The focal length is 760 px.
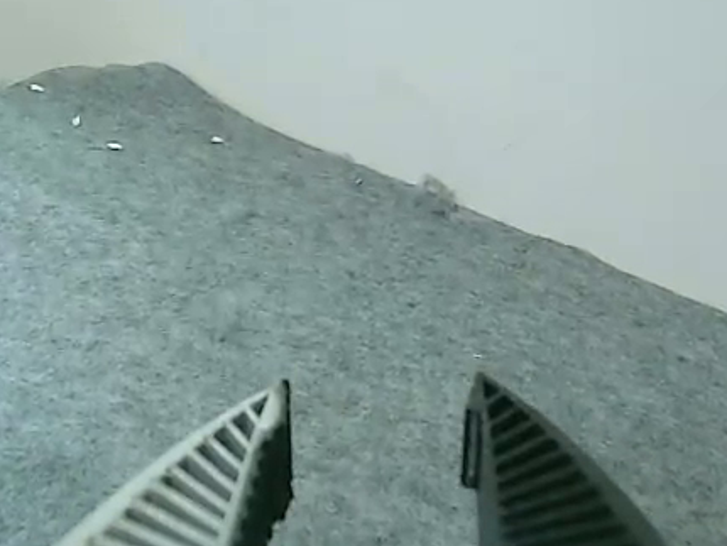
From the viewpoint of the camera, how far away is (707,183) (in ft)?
1.45

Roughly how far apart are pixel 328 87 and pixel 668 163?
0.23 metres

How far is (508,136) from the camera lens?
1.580ft

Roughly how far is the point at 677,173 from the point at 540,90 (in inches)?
3.74

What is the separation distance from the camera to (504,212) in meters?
0.50

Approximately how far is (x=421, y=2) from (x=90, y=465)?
0.35m

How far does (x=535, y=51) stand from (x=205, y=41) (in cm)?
23.7

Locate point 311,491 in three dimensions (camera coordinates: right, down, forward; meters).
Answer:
(-0.017, 0.071, 0.250)

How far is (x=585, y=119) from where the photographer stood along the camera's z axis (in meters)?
0.46

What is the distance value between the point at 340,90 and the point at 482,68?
0.10m

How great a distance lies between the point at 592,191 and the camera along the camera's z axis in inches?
18.64

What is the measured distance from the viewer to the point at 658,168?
0.45 meters

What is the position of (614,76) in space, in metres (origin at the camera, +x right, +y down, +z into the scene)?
(0.145, -0.114, 0.442)

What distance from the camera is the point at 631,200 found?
46.5 centimetres

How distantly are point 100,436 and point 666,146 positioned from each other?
34.8cm

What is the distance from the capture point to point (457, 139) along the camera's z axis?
49.6 centimetres

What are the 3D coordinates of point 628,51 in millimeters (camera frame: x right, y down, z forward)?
(149, -125, 431)

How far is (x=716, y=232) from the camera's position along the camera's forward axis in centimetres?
45.2
